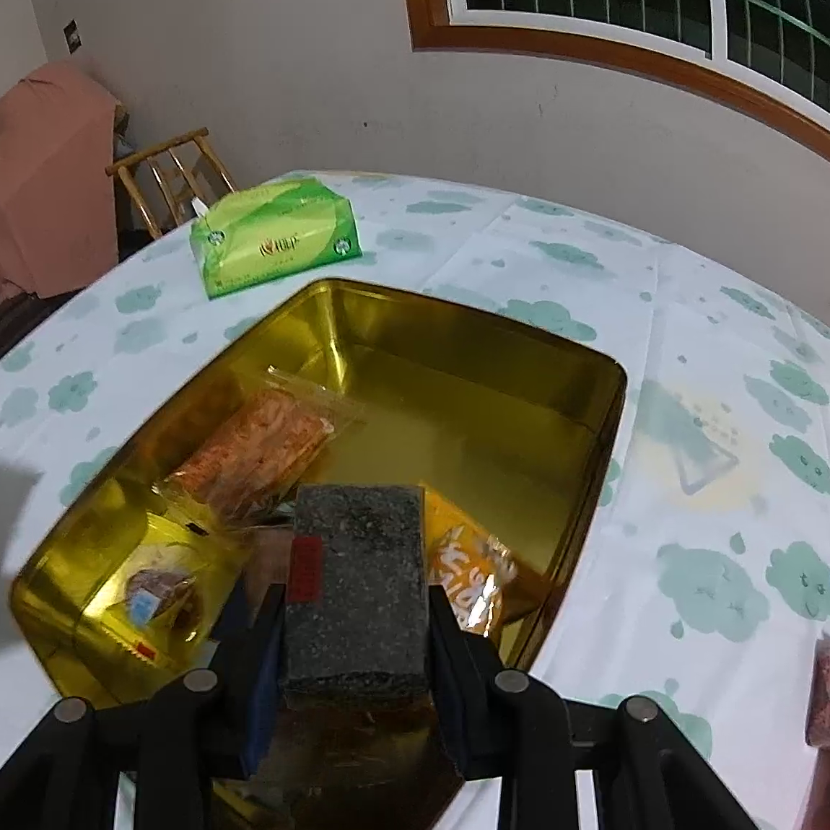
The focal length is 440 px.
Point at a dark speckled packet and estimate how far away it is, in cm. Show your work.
Pixel: (356, 619)
Endpoints: (288, 595), (427, 597)
Span in pixels = √((427 − 288)² + (597 − 595)²) = 139 px
Physical span ≈ 3.3 cm
Depth = focal length × physical span ÷ span in pixels = 440 × 3.3 ÷ 139 = 10.4 cm
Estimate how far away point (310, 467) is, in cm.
21.6
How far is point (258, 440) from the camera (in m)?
0.204
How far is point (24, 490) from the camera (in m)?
0.240
